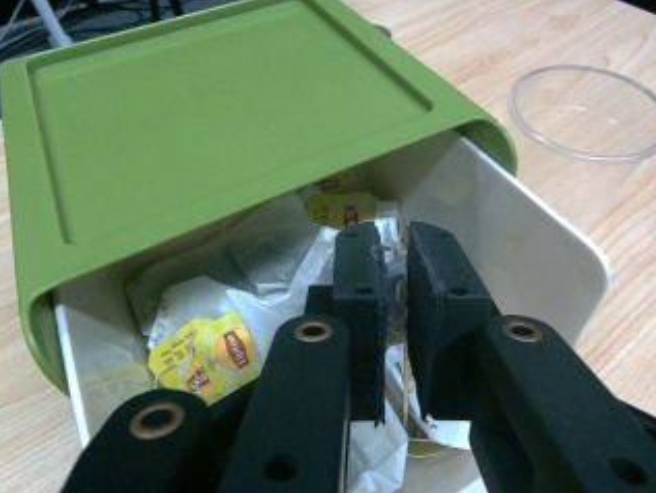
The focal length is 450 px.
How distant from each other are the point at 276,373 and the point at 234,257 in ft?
0.449

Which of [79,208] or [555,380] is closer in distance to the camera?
[555,380]

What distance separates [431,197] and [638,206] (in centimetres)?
18.9

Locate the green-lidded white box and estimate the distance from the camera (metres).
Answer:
(222, 131), 0.150 metres

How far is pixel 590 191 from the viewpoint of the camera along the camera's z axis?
0.197 m

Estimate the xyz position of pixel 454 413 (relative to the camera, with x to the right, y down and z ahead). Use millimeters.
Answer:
(24, 31, 83)

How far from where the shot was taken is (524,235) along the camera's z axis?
0.142 m

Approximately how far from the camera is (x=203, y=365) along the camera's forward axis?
0.170m

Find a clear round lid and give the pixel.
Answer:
[588,110]

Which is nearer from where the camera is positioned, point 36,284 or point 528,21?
point 36,284

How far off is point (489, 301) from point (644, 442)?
32mm

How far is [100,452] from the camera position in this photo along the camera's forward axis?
53mm

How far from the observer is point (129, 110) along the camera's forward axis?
0.528 ft

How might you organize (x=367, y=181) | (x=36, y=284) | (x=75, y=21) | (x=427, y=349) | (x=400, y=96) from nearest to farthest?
1. (x=427, y=349)
2. (x=36, y=284)
3. (x=400, y=96)
4. (x=367, y=181)
5. (x=75, y=21)

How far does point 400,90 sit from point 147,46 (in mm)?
109

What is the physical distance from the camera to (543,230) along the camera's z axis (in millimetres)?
134

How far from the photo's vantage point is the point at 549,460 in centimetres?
5.1

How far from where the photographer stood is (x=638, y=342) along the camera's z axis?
0.226 meters

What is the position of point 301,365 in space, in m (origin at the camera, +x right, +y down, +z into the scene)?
(-0.004, 0.017, 0.065)
